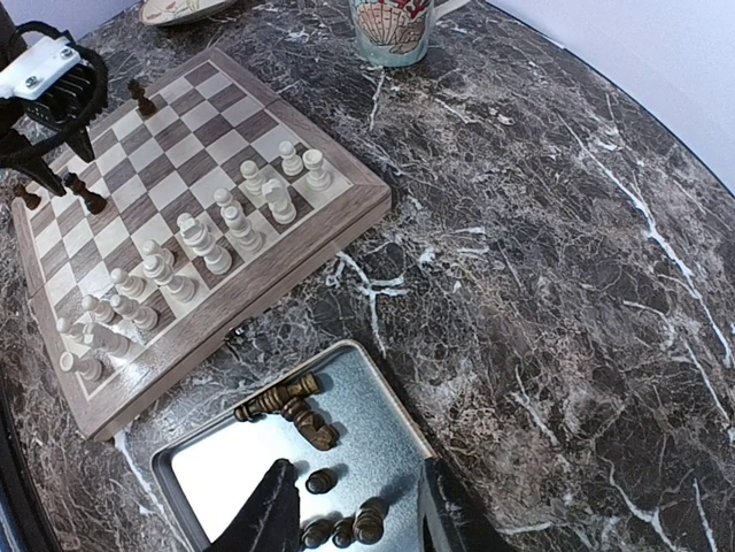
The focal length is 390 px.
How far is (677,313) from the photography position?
0.803ft

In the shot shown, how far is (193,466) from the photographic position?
0.231m

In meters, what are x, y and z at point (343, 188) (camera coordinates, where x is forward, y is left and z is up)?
(0.278, 0.009, 0.064)

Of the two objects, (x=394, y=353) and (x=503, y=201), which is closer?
(x=394, y=353)

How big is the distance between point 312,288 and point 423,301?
7.8 cm

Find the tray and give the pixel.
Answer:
(224,462)

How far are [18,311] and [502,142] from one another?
0.488 m

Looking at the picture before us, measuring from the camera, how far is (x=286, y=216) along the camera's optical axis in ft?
0.870

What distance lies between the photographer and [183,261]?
264mm

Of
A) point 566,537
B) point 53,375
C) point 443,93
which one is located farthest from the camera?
point 443,93

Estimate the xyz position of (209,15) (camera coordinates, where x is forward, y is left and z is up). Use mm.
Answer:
(447, 208, 369)

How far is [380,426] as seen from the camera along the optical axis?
0.236 meters

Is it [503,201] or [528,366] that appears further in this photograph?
[503,201]

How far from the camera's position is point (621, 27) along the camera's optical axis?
0.314 m

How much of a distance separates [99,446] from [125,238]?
0.165m

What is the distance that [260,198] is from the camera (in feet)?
0.921

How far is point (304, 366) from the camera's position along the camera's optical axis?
0.242 meters

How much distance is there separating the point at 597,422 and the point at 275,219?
0.871ft
